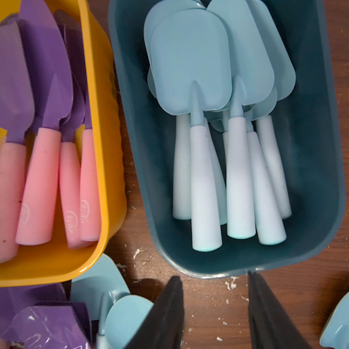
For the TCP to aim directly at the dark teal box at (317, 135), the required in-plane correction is 10.6 cm right and 3.5 cm up.
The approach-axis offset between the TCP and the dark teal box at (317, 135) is 12.0 cm.
